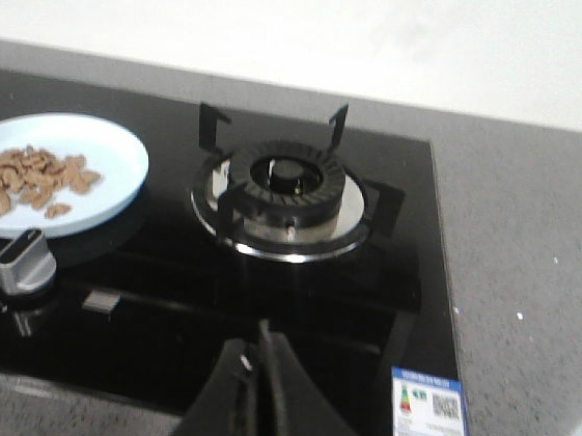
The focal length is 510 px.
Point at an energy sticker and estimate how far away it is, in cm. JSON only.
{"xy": [432, 421], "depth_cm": 32.4}
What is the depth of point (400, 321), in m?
0.388
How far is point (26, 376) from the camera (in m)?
0.331
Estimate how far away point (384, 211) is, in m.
0.439
